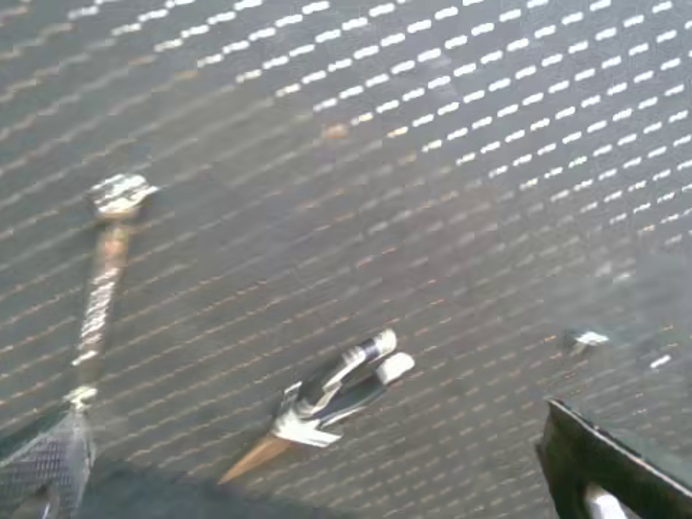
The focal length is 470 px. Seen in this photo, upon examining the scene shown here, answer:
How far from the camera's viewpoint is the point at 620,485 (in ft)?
0.26

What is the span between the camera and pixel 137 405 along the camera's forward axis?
35.3cm

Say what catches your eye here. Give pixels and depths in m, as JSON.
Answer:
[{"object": "wrench", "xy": [105, 281], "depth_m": 0.309}]

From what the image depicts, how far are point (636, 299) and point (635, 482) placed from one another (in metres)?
0.35

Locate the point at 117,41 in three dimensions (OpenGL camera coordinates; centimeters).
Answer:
(-13.0, 12.5, -25.5)

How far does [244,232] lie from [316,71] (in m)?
0.11

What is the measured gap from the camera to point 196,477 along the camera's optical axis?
15.41 inches

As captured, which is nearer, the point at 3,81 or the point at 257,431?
the point at 3,81

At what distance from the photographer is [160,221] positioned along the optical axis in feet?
0.97

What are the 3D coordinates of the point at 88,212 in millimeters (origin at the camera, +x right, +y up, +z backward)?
(-167, 30, -288)

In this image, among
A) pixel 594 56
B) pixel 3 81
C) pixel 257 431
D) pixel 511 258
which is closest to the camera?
pixel 3 81

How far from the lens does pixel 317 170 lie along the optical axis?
0.30 meters

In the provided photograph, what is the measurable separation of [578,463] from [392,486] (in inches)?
14.51

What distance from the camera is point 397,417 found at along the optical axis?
0.39 meters

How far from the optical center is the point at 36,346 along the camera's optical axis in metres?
0.32

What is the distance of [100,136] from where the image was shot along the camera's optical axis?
27.2cm

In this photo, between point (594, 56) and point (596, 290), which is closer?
point (594, 56)

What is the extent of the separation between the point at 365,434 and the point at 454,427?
7.5cm
